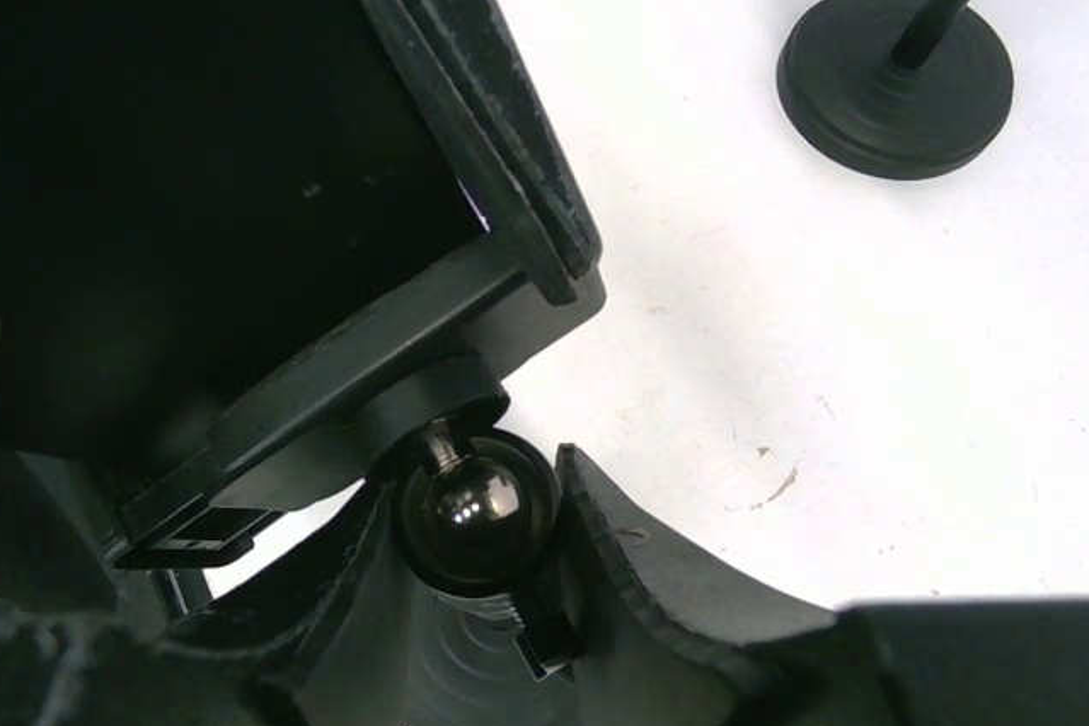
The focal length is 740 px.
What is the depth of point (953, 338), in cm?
33.6
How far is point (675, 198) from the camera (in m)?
0.36
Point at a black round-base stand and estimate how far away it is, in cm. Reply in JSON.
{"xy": [897, 72], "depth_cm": 36.6}
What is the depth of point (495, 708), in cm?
28.4
